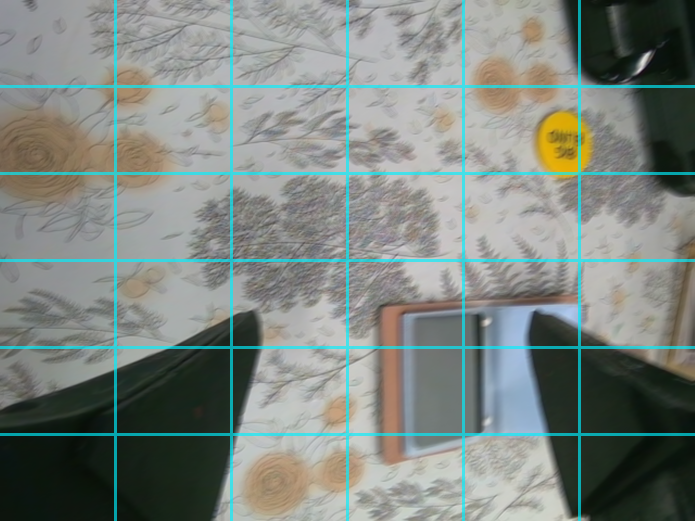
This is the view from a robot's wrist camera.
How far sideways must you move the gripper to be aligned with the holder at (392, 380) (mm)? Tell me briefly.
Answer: About 5 mm left.
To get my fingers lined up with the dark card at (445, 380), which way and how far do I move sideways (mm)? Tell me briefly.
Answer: Close to 31 mm right.
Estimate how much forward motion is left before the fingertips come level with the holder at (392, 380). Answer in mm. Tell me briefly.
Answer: 56 mm ahead.
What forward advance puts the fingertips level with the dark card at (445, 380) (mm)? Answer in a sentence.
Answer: I'd say 61 mm.
